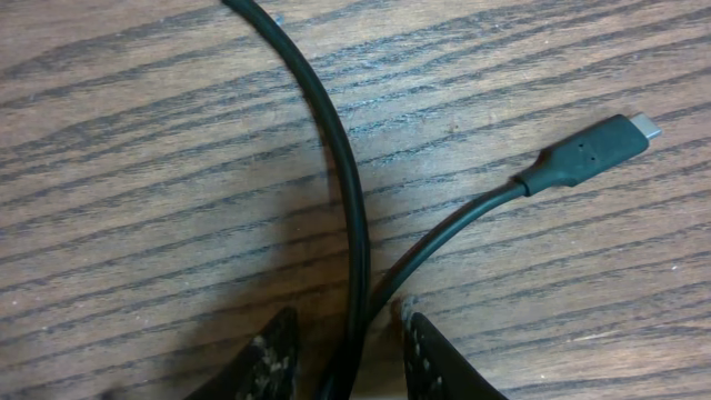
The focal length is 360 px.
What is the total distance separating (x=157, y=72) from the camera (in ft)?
0.32

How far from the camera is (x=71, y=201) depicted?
9.5cm

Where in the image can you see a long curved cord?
[346,177]

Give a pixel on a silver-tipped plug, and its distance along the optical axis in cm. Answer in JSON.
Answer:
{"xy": [588, 145], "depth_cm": 10.0}

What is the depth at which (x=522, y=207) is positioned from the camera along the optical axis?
102mm

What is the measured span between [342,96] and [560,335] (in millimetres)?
91

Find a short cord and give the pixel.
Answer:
[438, 236]

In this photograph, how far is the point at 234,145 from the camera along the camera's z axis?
98 millimetres

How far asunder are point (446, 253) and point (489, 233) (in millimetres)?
14

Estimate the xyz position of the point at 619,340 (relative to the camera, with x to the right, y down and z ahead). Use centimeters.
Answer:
(7.5, 4.0, 10.2)

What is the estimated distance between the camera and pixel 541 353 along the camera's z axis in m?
0.10

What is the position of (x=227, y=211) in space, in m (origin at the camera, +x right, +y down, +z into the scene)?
(-0.035, 0.003, 0.097)

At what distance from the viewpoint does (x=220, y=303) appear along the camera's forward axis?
9.7cm

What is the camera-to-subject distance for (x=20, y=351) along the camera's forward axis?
0.309 feet

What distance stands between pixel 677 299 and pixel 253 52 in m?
0.14

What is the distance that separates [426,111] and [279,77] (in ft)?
0.14

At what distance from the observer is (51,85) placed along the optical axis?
9.5cm
